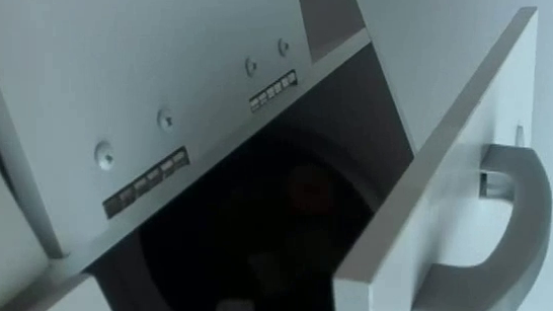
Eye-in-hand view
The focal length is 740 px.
Input: What's the range from the camera to point (61, 144)? Use a full sentence.
Output: The depth of point (61, 144) is 20.1 cm.
Input: Based on this photo, what's the distance between point (275, 104) and point (319, 269)? Use a full sentence.
Output: Measured in 3D, the distance from point (275, 104) to point (319, 269) is 20.5 cm.
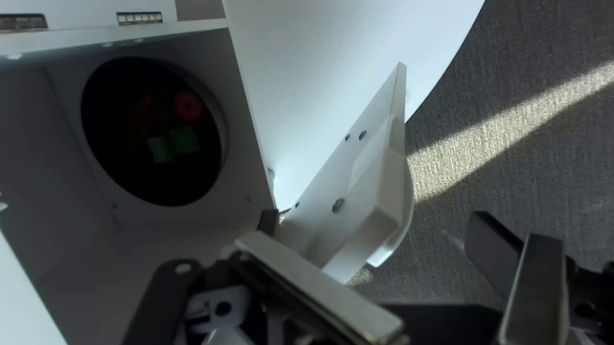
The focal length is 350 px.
Input: What's the range from the camera to point (34, 252)? Use a full sentence.
Output: The depth of point (34, 252) is 43.0 cm.
Input: Based on this photo, what's the distance between point (420, 247) and point (469, 179)? Use a full sentence.
Output: Measured in 3D, the distance from point (420, 247) to point (469, 179) is 35.2 cm.
